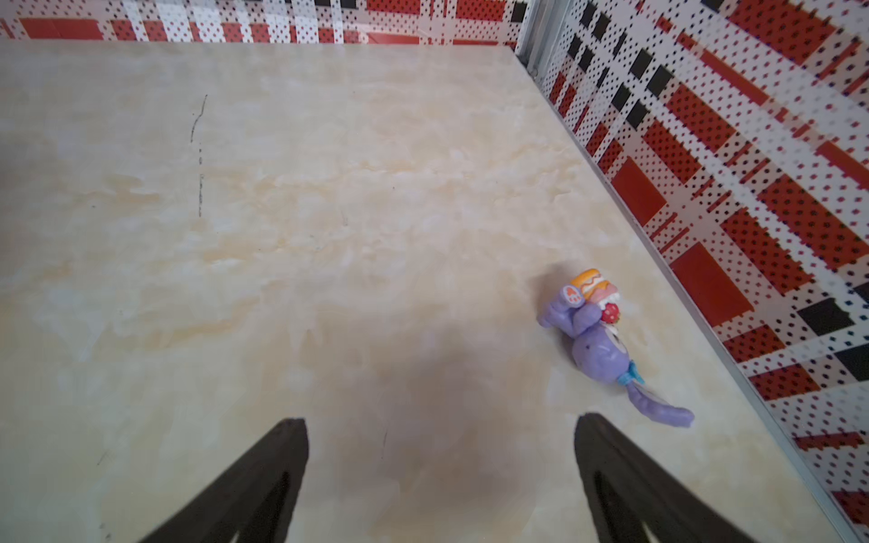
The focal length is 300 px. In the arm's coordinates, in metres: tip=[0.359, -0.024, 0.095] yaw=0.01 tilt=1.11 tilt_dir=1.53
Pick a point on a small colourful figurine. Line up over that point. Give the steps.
Small colourful figurine: at (580, 311)
Where the gripper would land: (420, 469)
Offset right in the picture ≈ 0.092 m
Offset up in the picture ≈ 0.075 m
Picture right, in the arm's axes = (cos(yaw), sin(yaw)) = (cos(0.01), sin(0.01)) = (1.000, 0.010)
Picture up, in the arm's axes = (-sin(yaw), cos(yaw)) = (-0.010, 1.000)
Move = offset right × picture right + offset up × picture up = 0.092 × (1.000, 0.010) + 0.075 × (-0.010, 1.000) = (0.091, 0.076) m
Target = tip + move = (0.359, -0.024) + (0.091, 0.076) = (0.450, 0.052) m
Distance to move = √(0.091² + 0.076²) = 0.119 m
Already lined up (within 0.02 m)? 0.119 ≥ 0.02, so no
